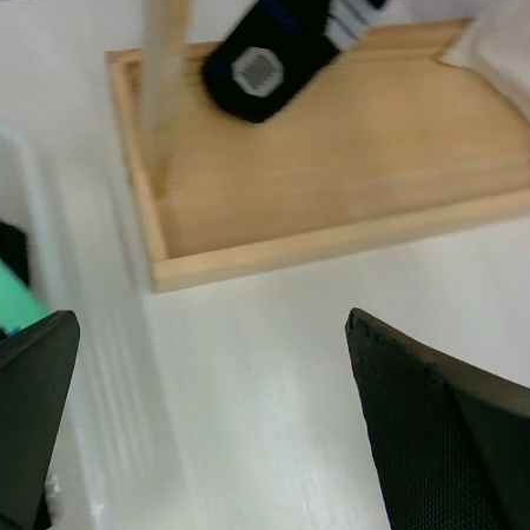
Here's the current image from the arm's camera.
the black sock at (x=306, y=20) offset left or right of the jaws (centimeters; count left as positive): -8.1
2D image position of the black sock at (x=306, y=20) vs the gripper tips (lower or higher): higher
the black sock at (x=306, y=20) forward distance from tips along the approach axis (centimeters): 31.5
